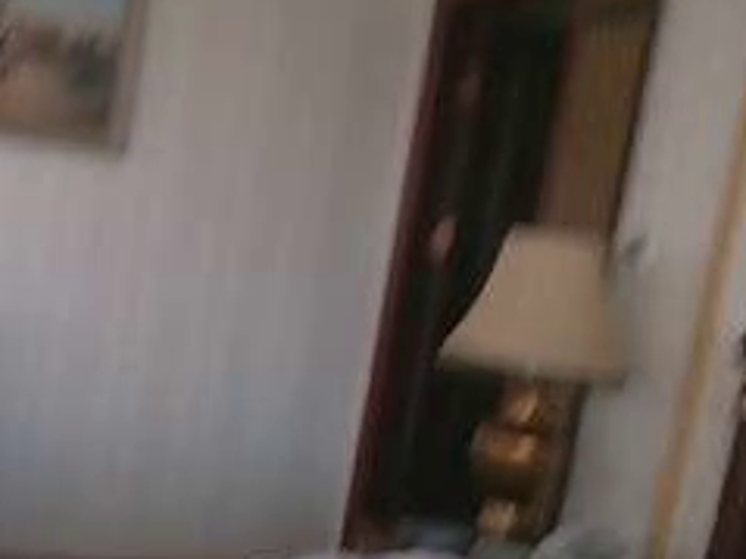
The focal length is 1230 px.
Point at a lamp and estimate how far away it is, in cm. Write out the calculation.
Location: (538, 326)
Edge pixels: (476, 473), (593, 238)
Apparent span = sqrt((593 - 476)**2 + (473 - 238)**2) = 263 px
Real span ~ 59.7 cm
Distance from the camera = focal length * real span / apparent span = 1230 * 59.7 / 263 = 279.2 cm
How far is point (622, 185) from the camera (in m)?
2.97
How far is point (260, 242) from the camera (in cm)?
395.7
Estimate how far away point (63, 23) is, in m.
3.61
